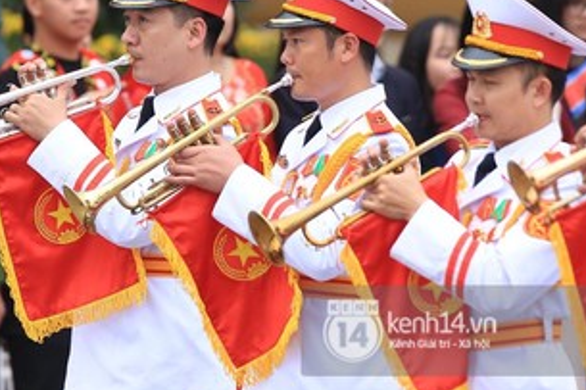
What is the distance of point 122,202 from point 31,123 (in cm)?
59

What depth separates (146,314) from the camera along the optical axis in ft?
55.4

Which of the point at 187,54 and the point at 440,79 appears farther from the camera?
the point at 440,79

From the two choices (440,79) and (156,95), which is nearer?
(156,95)

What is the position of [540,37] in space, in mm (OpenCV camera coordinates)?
(658, -418, 15070)

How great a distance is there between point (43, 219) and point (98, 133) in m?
0.32

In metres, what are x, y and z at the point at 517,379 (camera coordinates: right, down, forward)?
(0.58, 0.48, 14.76)

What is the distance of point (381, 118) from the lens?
15.9 m

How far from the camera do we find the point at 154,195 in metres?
16.1

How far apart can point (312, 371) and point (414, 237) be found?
4.58ft

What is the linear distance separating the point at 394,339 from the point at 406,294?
0.13 meters

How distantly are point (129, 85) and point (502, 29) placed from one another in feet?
16.5

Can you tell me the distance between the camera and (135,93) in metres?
19.9

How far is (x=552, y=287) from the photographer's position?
47.5ft

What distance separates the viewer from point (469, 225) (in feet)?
49.2

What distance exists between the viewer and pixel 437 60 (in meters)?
21.7

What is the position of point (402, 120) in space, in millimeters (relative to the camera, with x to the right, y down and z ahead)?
(394, -269, 20391)

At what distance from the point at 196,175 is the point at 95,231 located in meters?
0.90

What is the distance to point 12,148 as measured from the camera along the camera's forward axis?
17245mm

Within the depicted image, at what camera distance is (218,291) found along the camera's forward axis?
16425mm

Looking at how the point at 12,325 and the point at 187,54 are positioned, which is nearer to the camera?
the point at 187,54
